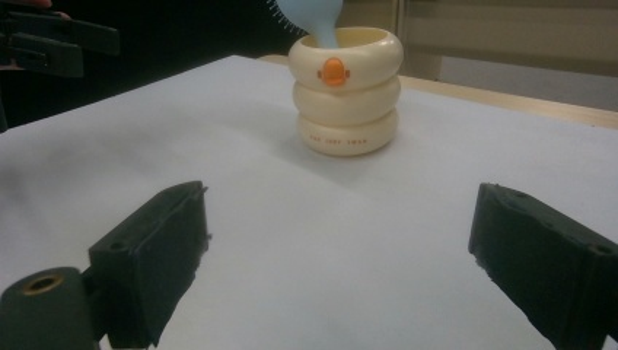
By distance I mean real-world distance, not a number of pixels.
Give me the direct distance from the point at (579, 126) to the point at (107, 301). No need to be exact. Say it as you would aloud.
Answer:
forty centimetres
What's the distance from my viewpoint to the point at (127, 317)? No need to be exact. Say it as you would aloud.
Answer:
six centimetres
distance from camera to the point at (579, 126)? No need to be exact. Say it as you would aloud.
Answer:
thirty-one centimetres
what's the gap in depth from the point at (107, 301) to the point at (384, 320)
No need to be exact. Say it as you would aloud.
Answer:
eleven centimetres
How far away does the point at (516, 247) sit from the point where this was shot? No need to be exact. Say it as you would aloud.
Answer:
seven centimetres
